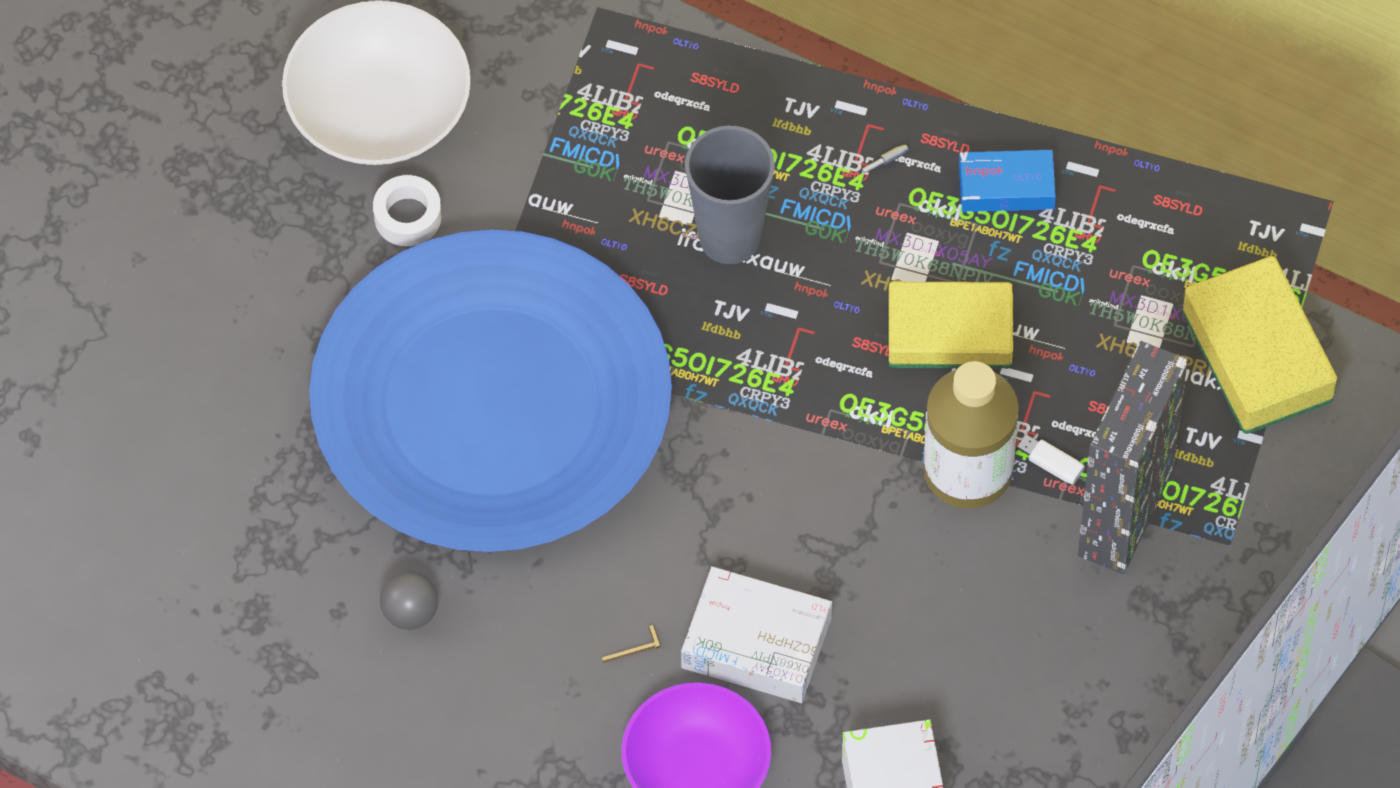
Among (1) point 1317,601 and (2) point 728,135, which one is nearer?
(1) point 1317,601

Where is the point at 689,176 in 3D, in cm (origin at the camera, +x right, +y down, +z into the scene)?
(-0.8, -16.0, 464.2)

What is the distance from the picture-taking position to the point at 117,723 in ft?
14.980

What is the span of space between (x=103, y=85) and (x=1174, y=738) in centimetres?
114.1

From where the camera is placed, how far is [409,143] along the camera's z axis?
4.775 meters

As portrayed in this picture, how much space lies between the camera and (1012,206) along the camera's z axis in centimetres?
474.8

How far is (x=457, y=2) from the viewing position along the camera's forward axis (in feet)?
15.882

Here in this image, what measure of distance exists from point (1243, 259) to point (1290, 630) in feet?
1.880

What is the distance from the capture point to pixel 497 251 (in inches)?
185.80

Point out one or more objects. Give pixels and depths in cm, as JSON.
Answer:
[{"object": "sponge", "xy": [950, 324], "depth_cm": 467.9}, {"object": "box", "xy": [1007, 180], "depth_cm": 474.2}]

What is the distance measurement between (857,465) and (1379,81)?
72.2 cm

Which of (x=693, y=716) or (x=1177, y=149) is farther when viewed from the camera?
(x=1177, y=149)

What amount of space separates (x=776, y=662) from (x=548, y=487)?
0.748 feet

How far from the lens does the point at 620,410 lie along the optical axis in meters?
4.668

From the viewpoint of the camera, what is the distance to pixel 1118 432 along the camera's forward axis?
446.4 centimetres

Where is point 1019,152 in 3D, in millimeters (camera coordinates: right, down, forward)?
(241, -182, 4753)

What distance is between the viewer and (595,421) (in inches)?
183.85

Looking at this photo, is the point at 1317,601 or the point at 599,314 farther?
the point at 599,314
